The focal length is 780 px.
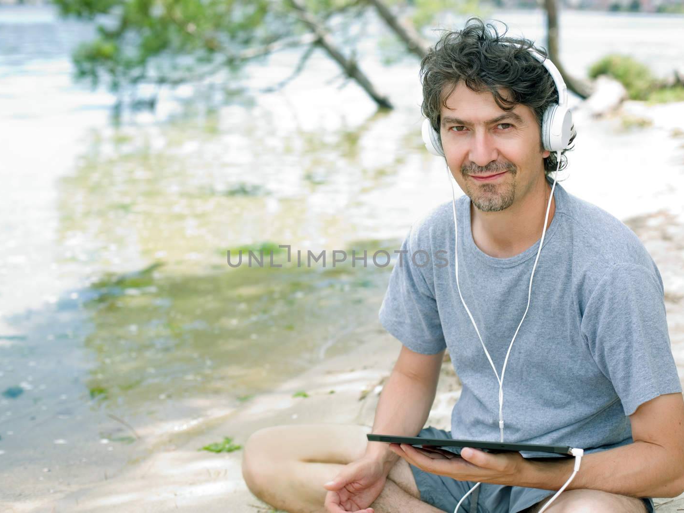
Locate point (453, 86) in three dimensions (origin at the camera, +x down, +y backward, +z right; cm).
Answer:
(-41, -186, 27)

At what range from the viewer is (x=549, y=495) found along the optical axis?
1781 mm

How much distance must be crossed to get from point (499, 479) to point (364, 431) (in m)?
0.68

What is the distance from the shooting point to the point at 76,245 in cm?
608

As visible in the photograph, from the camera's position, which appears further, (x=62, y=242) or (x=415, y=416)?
(x=62, y=242)

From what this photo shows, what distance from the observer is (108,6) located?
10.4 meters

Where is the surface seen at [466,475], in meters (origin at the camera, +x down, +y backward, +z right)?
(0.48, -1.70, 0.27)

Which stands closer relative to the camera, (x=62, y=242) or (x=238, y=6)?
(x=62, y=242)

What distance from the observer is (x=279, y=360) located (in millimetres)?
4002

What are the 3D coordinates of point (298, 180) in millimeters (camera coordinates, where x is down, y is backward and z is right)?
(-820, -8387, -467)

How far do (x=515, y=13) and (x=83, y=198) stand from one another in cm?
4949

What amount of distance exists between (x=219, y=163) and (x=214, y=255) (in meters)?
3.89

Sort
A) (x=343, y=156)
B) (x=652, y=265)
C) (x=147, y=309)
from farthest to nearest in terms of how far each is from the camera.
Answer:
(x=343, y=156), (x=147, y=309), (x=652, y=265)

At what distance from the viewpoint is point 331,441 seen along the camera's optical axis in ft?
7.46

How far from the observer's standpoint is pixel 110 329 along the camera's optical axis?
4.47 metres

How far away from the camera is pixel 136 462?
296 cm

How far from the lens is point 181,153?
10242 mm

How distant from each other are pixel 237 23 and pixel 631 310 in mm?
11495

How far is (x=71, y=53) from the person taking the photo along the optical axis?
11726mm

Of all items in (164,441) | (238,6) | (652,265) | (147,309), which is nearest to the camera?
(652,265)

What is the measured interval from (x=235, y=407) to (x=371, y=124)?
9787 mm

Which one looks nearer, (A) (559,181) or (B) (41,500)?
(A) (559,181)

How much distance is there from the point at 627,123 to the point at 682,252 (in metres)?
6.87
